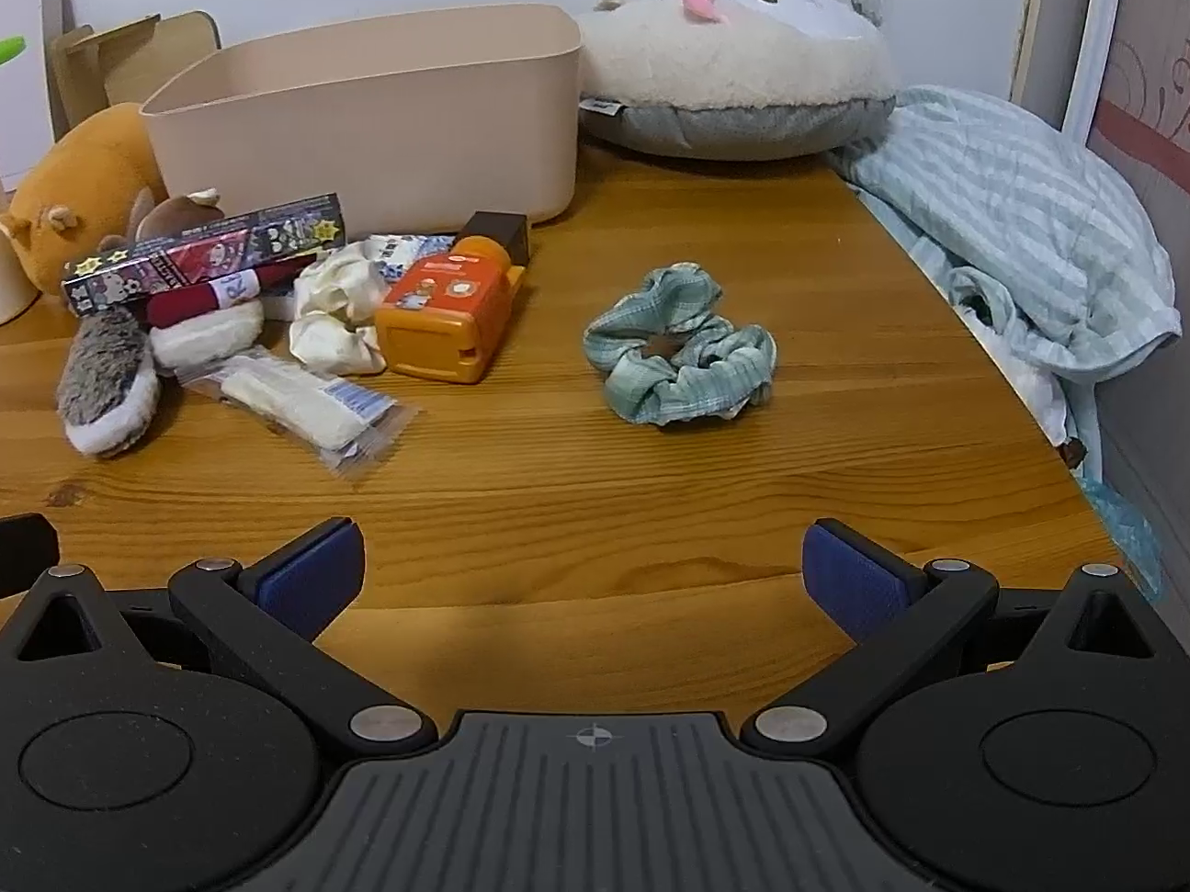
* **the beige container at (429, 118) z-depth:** 36.6 centimeters.
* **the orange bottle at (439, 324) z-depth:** 30.2 centimeters.
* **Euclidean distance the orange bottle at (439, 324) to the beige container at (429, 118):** 14.1 centimeters.
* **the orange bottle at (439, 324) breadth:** 5.6 centimeters.
